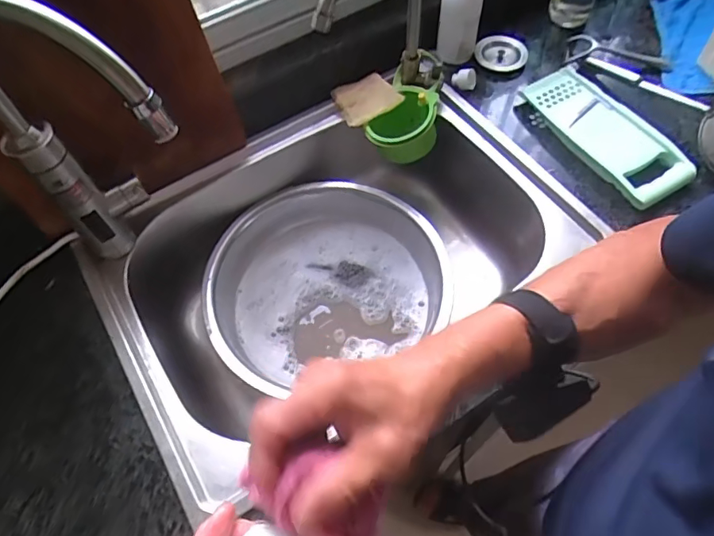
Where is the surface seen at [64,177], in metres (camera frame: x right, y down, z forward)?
(-0.314, -0.098, 0.542)

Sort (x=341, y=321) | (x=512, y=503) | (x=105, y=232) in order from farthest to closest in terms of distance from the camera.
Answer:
(x=512, y=503) > (x=341, y=321) > (x=105, y=232)

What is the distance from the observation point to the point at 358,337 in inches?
29.79

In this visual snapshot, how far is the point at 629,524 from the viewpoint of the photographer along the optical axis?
291 mm

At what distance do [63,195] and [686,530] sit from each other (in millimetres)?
610

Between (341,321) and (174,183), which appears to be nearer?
(174,183)

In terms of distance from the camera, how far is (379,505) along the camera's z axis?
0.30 meters

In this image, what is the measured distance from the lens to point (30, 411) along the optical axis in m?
0.57

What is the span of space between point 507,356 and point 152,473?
1.293 feet

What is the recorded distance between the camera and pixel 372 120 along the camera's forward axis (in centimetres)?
72.9

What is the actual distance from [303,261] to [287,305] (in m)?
0.07

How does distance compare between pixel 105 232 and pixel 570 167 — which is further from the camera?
pixel 570 167

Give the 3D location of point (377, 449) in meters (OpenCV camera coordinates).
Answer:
(0.011, 0.100, 0.281)

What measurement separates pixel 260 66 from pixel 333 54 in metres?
0.13

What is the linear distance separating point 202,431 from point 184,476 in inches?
1.95

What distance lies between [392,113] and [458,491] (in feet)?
2.77

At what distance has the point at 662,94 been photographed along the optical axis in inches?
28.50

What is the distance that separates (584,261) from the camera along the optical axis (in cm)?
36.8

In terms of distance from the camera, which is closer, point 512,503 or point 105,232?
point 105,232

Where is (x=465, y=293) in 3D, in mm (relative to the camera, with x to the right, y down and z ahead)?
(181, 42, 841)

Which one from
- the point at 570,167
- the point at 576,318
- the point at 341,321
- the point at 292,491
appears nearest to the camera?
the point at 292,491

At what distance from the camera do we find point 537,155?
71.6 cm

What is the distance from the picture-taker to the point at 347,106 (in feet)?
2.42
